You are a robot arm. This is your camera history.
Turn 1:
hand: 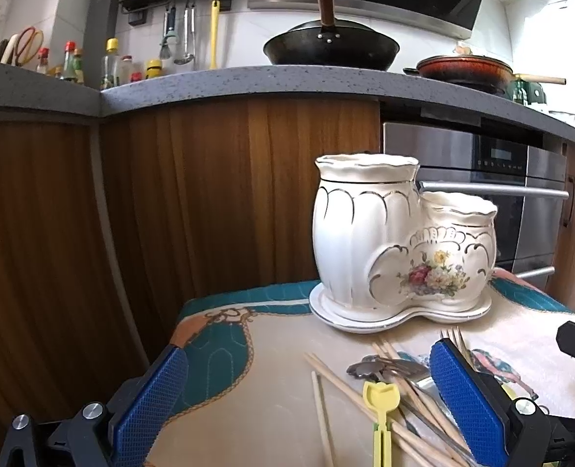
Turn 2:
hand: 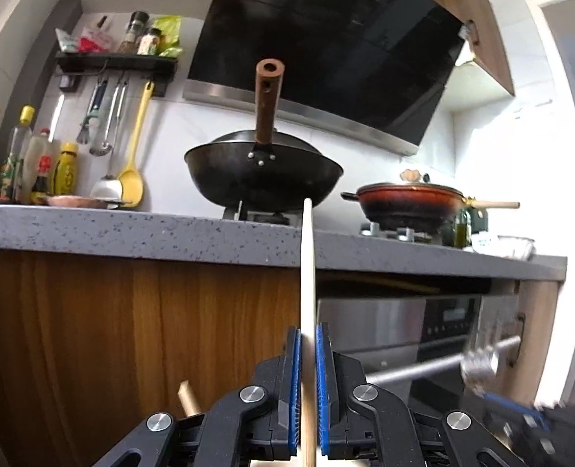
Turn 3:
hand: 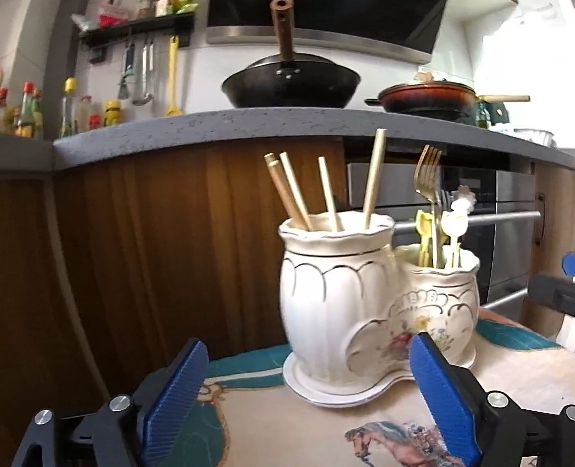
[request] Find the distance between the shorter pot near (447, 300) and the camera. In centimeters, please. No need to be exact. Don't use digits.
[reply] twenty centimetres
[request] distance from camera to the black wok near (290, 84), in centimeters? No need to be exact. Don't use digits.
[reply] sixty-one centimetres
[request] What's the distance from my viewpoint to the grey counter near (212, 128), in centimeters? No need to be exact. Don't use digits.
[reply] thirty-eight centimetres
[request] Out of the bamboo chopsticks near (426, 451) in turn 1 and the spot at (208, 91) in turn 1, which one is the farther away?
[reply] the spot at (208, 91) in turn 1
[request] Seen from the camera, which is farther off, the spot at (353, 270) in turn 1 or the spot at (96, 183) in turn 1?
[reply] the spot at (96, 183) in turn 1
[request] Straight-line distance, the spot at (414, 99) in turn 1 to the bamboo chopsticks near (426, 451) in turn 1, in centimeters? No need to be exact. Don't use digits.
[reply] forty-eight centimetres
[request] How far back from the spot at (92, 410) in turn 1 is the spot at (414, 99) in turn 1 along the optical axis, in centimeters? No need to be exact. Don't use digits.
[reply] thirty-seven centimetres
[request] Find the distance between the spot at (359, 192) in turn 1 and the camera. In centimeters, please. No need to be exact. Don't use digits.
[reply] twenty-one centimetres
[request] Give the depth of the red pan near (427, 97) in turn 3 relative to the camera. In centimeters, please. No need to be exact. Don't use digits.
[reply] seventy-two centimetres
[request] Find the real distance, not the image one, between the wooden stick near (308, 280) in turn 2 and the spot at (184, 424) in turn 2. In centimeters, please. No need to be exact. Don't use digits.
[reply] nine centimetres
